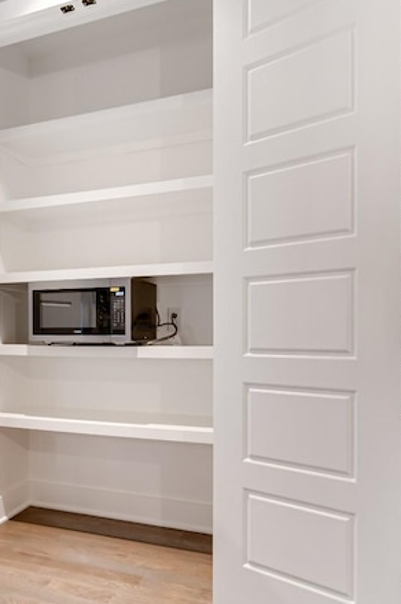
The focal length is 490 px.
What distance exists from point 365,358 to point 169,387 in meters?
1.29

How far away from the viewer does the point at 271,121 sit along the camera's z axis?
1.79 metres

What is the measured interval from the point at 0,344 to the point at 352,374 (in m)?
1.72

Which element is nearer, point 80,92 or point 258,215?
point 258,215

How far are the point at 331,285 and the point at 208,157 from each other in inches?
49.5

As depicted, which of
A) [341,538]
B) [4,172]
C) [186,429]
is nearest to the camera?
[341,538]

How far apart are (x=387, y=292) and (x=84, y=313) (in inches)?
52.2

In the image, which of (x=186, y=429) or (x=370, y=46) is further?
(x=186, y=429)

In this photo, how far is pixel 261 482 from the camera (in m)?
1.74

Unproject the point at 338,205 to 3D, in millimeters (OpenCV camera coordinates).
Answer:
(401, -286, 1655)

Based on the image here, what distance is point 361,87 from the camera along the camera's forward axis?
163cm

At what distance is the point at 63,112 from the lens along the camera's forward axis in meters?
2.89

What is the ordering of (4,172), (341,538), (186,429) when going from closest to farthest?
(341,538)
(186,429)
(4,172)

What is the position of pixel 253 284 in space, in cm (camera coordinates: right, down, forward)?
(16, -5, 180)

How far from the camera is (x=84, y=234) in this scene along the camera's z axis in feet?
9.23

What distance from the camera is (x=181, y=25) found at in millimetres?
2736

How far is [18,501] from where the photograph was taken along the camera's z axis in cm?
269

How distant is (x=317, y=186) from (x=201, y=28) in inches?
59.8

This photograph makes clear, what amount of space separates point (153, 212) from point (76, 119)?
0.62 meters

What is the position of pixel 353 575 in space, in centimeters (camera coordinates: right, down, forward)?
(45, 84, 156)

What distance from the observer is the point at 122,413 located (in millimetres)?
2623

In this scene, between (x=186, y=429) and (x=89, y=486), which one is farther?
(x=89, y=486)

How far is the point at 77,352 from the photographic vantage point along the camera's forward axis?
2.32 m
